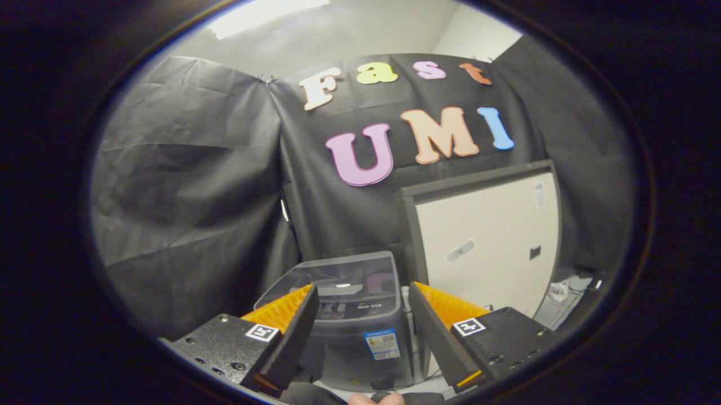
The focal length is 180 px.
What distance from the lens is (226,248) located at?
1.412ft

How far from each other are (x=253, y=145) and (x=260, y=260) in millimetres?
482

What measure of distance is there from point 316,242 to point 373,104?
0.636 metres

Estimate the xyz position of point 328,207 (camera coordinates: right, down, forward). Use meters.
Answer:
(-0.127, -0.008, 0.643)

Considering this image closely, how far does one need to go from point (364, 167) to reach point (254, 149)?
42.6cm

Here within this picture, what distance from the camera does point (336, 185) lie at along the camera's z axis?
63.7 centimetres

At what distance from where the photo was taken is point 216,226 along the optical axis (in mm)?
417

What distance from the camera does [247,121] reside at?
551 mm

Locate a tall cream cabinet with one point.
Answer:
(488, 247)

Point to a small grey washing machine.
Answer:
[352,321]

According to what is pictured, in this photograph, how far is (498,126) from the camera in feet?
1.820

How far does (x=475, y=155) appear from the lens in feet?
1.900

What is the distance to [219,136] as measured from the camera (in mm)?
448

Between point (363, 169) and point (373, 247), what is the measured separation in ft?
1.035

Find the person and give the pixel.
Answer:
(374, 399)

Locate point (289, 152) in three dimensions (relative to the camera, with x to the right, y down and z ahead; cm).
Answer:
(-28.2, -24.8, 62.6)

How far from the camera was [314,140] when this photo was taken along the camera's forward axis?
63.0 cm
